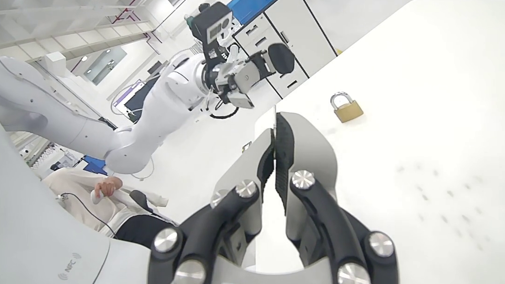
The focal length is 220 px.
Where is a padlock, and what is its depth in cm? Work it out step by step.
Position in the image: (350, 110)
Edge pixels: (335, 113), (354, 100)
Size in pixels = sqrt((354 - 335)^2 + (113 - 100)^2) = 23 px
Physical size ≈ 4.1 cm
Depth = focal length * physical size / size in pixels = 220 * 4.1 / 23 = 39.2 cm
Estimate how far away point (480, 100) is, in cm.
27.2
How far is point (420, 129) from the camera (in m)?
0.30
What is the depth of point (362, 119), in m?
0.40
